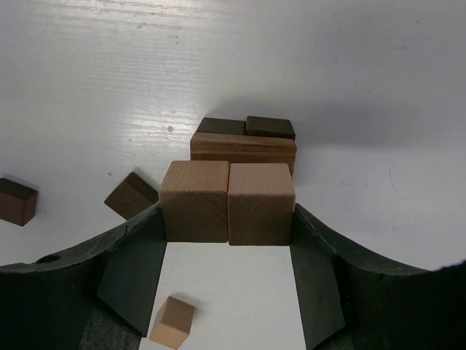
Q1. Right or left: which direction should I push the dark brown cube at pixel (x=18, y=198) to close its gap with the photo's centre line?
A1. right

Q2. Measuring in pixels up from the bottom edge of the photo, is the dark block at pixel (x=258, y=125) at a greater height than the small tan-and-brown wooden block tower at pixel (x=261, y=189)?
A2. yes

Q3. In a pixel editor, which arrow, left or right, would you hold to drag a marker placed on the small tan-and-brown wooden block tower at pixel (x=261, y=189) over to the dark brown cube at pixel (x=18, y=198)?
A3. left

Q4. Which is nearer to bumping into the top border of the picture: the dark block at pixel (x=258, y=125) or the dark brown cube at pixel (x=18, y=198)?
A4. the dark block

